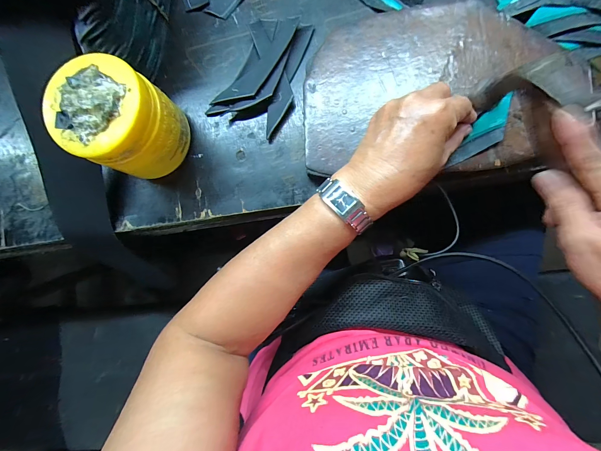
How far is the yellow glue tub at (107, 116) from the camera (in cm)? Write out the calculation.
Endpoints: (54, 73), (176, 169)
Real size ≈ 15.4 cm
Size in pixels = √((176 − 54)² + (169 − 73)²) = 155 px
Focal length ≈ 280 px
Distance from the camera = focal length × real size / size in pixels = 280 × 15.4 / 155 = 27.8 cm
